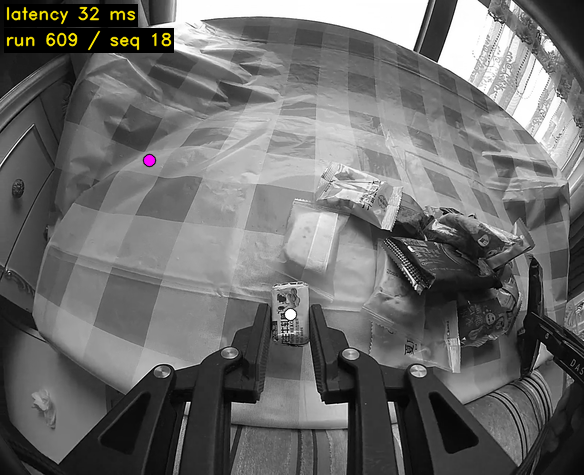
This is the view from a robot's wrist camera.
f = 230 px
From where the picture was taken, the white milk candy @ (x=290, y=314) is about 4 inches away.
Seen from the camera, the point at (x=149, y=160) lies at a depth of 8 inches.
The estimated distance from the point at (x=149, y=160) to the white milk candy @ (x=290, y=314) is 10 inches.
